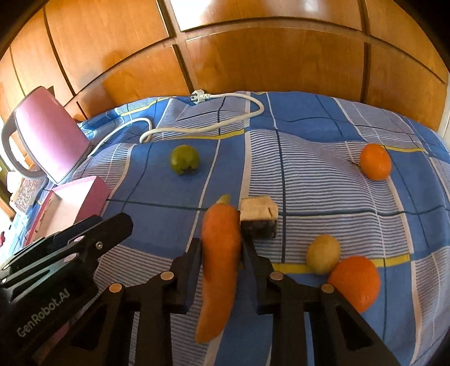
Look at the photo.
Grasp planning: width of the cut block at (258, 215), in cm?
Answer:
~2.5 cm
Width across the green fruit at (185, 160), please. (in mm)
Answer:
~32 mm
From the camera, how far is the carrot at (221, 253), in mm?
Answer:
~106 mm
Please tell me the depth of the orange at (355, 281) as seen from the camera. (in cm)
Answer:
~6.6 cm
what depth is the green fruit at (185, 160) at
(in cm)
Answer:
~17.9 cm
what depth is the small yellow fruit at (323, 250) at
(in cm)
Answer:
~9.5 cm
